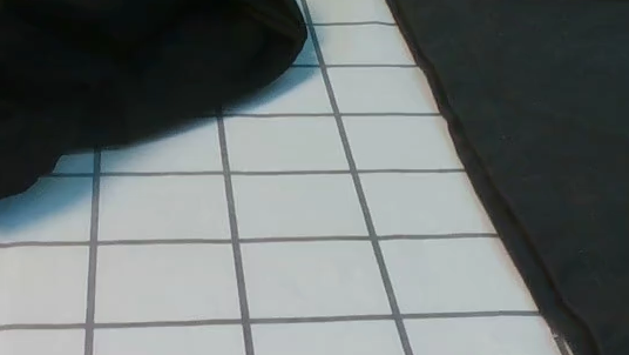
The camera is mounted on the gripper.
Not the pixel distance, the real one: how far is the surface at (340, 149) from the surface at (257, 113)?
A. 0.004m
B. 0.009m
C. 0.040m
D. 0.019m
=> C
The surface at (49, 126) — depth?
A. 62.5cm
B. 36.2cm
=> B
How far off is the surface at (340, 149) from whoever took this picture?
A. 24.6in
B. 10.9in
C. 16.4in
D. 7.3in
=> C
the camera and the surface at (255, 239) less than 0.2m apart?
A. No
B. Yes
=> A
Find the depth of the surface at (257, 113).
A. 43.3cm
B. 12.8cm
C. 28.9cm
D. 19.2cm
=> A
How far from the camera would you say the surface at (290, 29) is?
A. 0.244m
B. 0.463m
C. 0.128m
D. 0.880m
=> B
